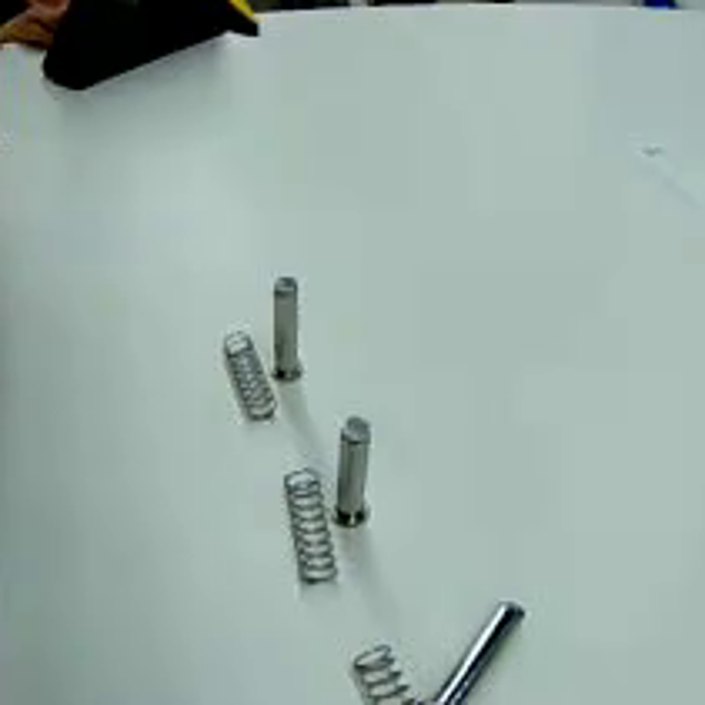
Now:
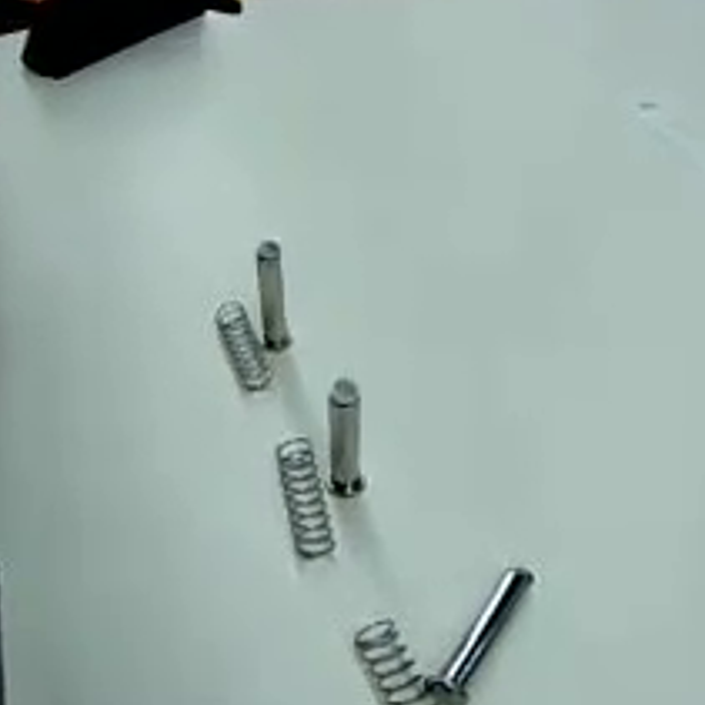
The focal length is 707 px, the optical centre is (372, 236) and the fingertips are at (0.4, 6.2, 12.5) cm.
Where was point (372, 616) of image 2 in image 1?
[370, 642]
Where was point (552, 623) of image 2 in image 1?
[543, 654]
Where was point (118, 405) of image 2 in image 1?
[127, 425]
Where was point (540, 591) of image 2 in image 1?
[531, 625]
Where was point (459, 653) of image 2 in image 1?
[451, 680]
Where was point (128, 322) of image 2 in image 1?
[139, 342]
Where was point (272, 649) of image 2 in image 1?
[271, 669]
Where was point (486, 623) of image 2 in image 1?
[477, 653]
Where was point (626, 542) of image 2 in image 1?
[617, 579]
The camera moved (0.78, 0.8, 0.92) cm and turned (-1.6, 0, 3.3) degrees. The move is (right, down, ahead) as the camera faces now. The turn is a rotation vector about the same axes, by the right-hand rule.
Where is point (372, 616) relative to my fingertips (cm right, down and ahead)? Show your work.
Same point in image 1: (370, 642)
Lens distortion: too large to triangulate
Depth ≈ 22.9 cm
Right of the camera ≈ 0.0 cm
Down from the camera ≈ 13.7 cm
Offset = (right, down, depth) - fingertips = (0.0, 13.7, 22.9) - (0.4, 6.2, 12.5) = (-0.4, 7.5, 10.4) cm
If I closed now, would that point be between the fingertips? no
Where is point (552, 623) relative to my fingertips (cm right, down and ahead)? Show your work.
Same point in image 1: (543, 654)
Lens distortion: too large to triangulate
Depth ≈ 22.5 cm
Right of the camera ≈ 6.6 cm
Down from the camera ≈ 14.2 cm
Offset = (right, down, depth) - fingertips = (6.6, 14.2, 22.5) - (0.4, 6.2, 12.5) = (6.2, 8.0, 10.0) cm
If I closed now, would that point be between the fingertips? no
